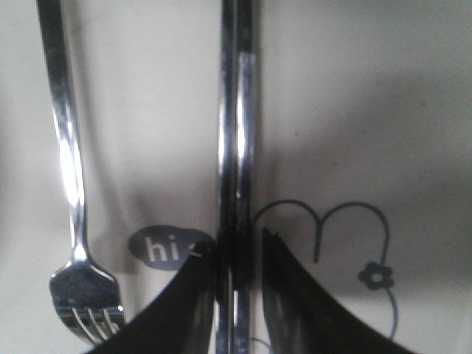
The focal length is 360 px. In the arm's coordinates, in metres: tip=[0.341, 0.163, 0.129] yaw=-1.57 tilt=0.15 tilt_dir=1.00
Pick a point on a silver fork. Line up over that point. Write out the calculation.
Silver fork: at (84, 290)
Going straight down, the gripper lands at: (245, 254)
Error right in the picture ≈ -0.052 m
Error up in the picture ≈ -0.008 m
Picture right, in the arm's axes = (cos(yaw), sin(yaw)) = (cos(-1.57), sin(-1.57)) = (0.001, -1.000)
Picture up, in the arm's axes = (-sin(yaw), cos(yaw)) = (1.000, 0.001)
Move = error right × picture right + error up × picture up = -0.052 × (0.001, -1.000) + (-0.008) × (1.000, 0.001) = (-0.008, 0.052) m
Goal = tip + move = (0.341, 0.163) + (-0.008, 0.052) = (0.333, 0.215) m
Distance to move = √((-0.008)² + 0.052²) = 0.053 m
Already lined up (within 0.02 m)? 0.053 ≥ 0.02, so no
